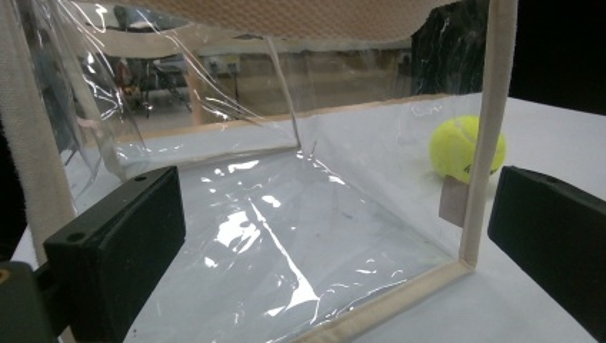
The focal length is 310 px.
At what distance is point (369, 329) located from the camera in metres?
0.16

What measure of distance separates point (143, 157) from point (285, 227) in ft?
0.62

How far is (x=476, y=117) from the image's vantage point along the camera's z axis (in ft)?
0.58

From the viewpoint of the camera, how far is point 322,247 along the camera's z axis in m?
0.22

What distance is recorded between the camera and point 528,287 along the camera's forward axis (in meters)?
0.19

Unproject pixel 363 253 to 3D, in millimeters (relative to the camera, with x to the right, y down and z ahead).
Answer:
(42, 57, 217)

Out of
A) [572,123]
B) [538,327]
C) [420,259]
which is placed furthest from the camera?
[572,123]

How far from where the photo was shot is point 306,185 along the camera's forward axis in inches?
12.04

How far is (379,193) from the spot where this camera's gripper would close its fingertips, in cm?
19.2

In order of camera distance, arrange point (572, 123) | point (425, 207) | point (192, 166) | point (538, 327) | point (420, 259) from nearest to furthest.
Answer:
point (538, 327)
point (420, 259)
point (425, 207)
point (192, 166)
point (572, 123)

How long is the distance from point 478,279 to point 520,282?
1.04 inches

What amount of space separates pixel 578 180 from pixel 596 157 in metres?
0.10

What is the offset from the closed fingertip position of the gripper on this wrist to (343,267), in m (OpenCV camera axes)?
(0.017, 0.062, 0.093)

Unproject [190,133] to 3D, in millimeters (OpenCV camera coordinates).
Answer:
(-158, -54, 436)

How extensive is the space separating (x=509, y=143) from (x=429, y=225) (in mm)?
275

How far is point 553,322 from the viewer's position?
0.551 feet

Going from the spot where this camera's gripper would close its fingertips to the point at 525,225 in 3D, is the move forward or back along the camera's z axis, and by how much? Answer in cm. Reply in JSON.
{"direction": "back", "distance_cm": 2.6}

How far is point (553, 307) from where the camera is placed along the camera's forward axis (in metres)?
0.18

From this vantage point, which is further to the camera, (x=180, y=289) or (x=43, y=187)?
(x=180, y=289)

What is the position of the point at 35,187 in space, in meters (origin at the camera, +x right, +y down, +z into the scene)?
(-0.066, 0.004, 0.076)

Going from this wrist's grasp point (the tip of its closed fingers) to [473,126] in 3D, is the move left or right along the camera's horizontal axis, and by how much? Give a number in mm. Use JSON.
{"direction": "right", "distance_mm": 91}

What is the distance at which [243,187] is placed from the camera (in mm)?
301

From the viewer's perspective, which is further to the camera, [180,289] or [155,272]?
[180,289]

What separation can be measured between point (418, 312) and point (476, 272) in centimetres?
5.8

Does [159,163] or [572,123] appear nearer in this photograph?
[159,163]

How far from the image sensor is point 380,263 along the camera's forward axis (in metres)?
0.21
